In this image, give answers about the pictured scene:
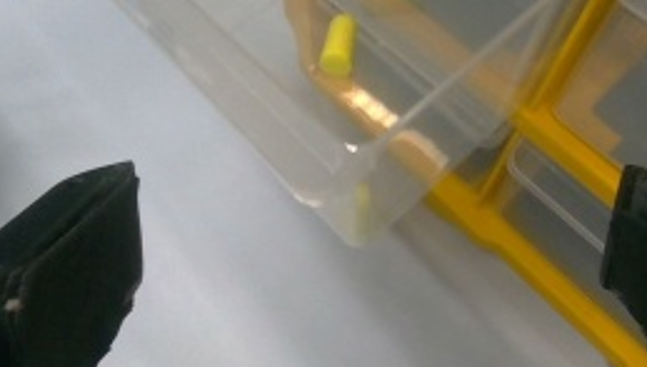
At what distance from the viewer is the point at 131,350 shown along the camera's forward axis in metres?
0.290

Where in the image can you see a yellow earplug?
(338, 43)

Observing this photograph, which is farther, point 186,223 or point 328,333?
point 186,223

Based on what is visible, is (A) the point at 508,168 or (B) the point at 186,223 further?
(B) the point at 186,223

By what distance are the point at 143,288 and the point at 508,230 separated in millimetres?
199

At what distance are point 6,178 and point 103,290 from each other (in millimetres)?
306

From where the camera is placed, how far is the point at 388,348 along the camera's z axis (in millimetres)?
285

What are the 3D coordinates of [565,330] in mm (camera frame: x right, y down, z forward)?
(125, 76, 285)

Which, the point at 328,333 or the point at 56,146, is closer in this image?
the point at 328,333

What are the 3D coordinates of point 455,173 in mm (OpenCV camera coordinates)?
(70, -5, 289)

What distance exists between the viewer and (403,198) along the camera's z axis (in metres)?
0.166

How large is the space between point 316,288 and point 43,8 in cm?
28.9

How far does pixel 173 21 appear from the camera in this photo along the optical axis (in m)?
0.130

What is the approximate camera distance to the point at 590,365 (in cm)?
27.8

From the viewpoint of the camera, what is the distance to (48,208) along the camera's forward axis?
0.244 ft

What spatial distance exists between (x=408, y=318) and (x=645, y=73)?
177 mm

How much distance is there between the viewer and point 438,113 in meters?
0.125

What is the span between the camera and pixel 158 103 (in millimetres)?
353
